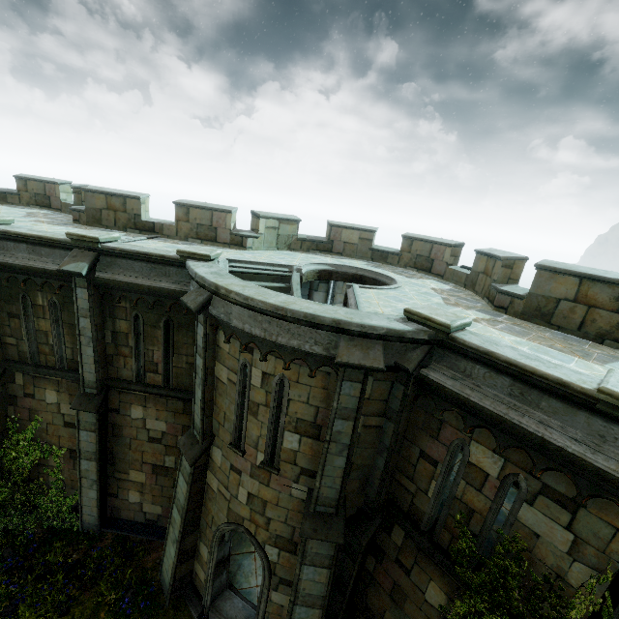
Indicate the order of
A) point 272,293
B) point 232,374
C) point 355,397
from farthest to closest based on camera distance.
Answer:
point 232,374 > point 272,293 > point 355,397

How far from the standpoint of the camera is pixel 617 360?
6.09 m

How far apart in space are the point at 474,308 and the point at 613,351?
291 cm

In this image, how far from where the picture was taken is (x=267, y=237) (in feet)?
42.8

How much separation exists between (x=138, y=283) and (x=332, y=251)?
854 centimetres

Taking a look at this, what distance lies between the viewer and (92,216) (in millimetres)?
12414

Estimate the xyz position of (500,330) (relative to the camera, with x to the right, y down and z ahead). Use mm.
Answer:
(4258, 463, 6898)

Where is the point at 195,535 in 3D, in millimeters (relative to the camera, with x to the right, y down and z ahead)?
(-3508, 6972, 9555)

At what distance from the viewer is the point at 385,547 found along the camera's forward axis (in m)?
7.51

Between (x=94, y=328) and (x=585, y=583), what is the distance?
12273mm

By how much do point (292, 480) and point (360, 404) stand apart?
2.91 meters

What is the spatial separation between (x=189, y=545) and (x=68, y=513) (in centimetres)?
550

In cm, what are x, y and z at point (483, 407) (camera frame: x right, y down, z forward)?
(296, 168, 529)

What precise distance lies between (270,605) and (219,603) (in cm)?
241

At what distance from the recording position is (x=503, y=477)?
214 inches

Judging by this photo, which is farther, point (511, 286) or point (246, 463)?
point (511, 286)

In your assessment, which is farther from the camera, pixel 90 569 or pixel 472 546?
pixel 90 569

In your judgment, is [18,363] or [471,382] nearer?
[471,382]

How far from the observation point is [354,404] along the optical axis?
6.25 metres

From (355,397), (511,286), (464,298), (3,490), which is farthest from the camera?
(3,490)

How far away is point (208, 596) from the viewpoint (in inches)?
373

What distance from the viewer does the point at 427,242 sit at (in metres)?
13.0

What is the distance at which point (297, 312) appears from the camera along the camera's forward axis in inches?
228
